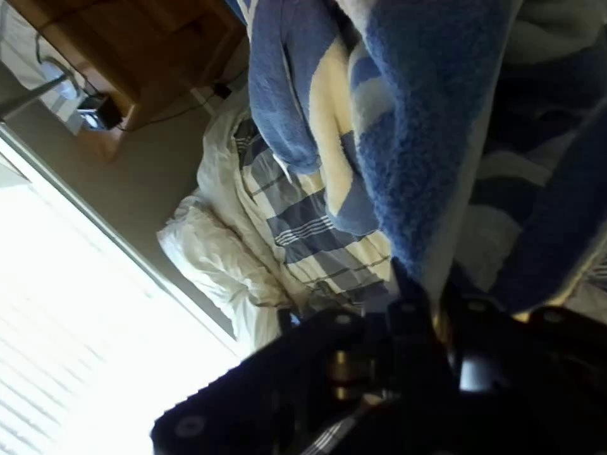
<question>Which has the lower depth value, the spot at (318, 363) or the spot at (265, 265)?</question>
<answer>the spot at (318, 363)</answer>
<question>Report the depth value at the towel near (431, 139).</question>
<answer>14.5 centimetres</answer>
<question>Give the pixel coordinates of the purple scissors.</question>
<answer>not in the image</answer>
